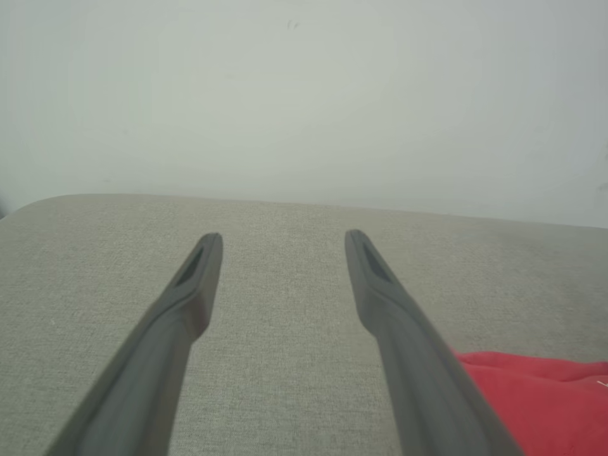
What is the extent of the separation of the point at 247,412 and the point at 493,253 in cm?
36.2

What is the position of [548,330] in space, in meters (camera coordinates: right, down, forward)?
(0.241, 0.101, 0.306)

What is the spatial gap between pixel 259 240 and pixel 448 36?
0.486 m

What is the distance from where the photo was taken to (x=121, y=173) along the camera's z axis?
642 millimetres

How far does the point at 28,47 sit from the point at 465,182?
2.899 feet

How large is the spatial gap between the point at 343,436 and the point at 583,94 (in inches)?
29.87

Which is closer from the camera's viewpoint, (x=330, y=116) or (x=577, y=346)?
(x=577, y=346)

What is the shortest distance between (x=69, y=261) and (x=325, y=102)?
1.553 feet

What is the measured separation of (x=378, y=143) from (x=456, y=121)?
0.515ft

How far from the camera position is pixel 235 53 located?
0.528 metres

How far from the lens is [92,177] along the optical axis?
2.119 feet

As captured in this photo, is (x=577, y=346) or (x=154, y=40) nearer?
(x=577, y=346)

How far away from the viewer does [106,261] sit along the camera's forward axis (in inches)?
13.09

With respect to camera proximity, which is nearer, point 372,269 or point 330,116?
point 372,269

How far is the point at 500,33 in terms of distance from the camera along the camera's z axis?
527mm

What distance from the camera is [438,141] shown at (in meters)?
0.628

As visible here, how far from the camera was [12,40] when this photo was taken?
0.497 metres

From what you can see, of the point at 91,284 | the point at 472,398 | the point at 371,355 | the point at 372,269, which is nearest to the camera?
the point at 472,398

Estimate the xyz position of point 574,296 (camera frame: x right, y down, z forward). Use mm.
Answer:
(310, 78, 353)

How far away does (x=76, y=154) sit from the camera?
0.617m

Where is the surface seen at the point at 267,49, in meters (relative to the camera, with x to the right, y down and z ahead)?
(-0.064, -0.310, 0.526)

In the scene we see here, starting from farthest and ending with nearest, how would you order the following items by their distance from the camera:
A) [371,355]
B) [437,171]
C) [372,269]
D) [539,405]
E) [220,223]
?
[437,171], [220,223], [371,355], [539,405], [372,269]

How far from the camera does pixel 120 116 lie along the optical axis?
579mm
